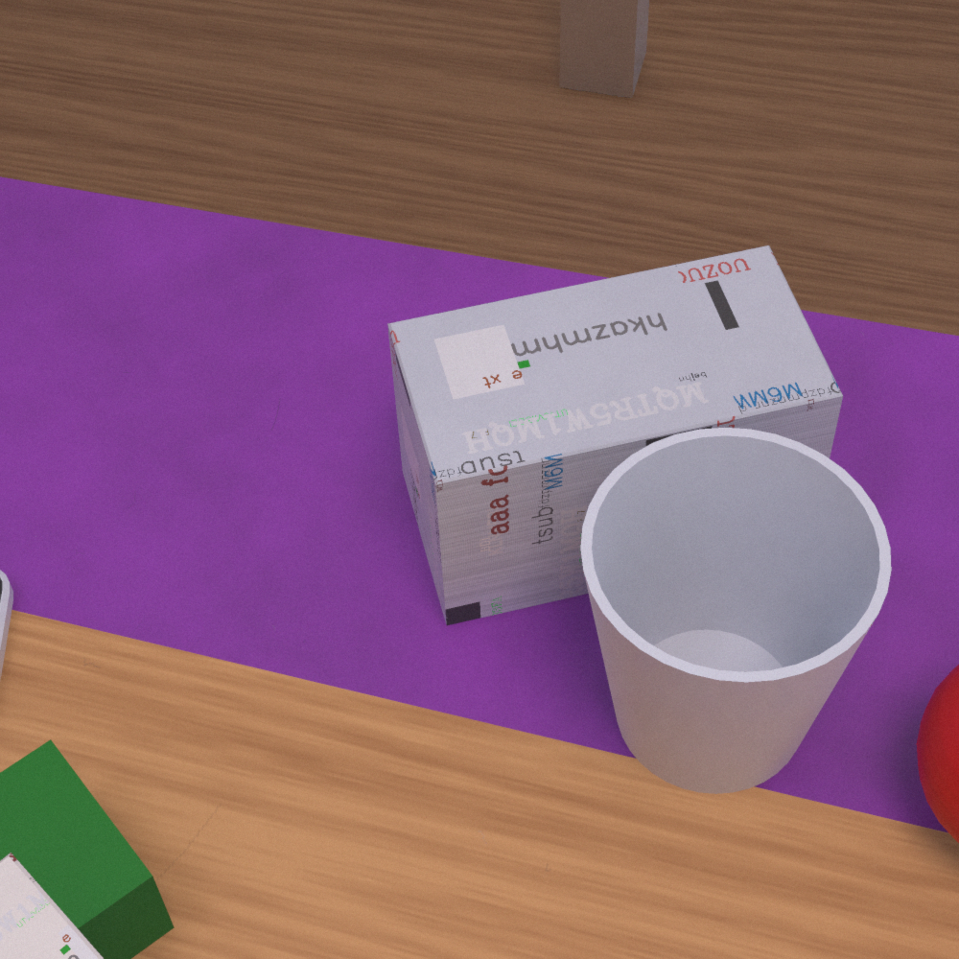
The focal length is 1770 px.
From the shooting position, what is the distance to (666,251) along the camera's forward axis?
172.1 centimetres

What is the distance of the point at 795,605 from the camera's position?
0.53 meters

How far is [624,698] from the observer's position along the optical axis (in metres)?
0.50

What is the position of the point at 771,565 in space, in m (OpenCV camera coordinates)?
(0.088, 0.026, 0.531)

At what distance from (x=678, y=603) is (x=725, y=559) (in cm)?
2.3

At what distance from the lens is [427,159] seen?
1.81 metres

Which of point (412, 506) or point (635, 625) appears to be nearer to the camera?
point (635, 625)

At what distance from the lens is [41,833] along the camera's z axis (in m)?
0.49

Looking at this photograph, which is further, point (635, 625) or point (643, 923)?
point (635, 625)

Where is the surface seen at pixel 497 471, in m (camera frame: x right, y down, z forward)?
(0.005, -0.002, 0.510)

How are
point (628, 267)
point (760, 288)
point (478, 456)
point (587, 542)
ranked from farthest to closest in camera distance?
point (628, 267)
point (760, 288)
point (478, 456)
point (587, 542)

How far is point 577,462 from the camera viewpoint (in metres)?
0.52

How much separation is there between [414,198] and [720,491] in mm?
1296

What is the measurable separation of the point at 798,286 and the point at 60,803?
4.252ft

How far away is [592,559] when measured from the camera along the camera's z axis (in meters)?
0.48

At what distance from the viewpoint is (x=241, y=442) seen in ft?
2.02

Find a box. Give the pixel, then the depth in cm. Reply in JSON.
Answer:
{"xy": [584, 406], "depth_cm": 52.3}

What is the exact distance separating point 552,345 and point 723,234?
48.47 inches
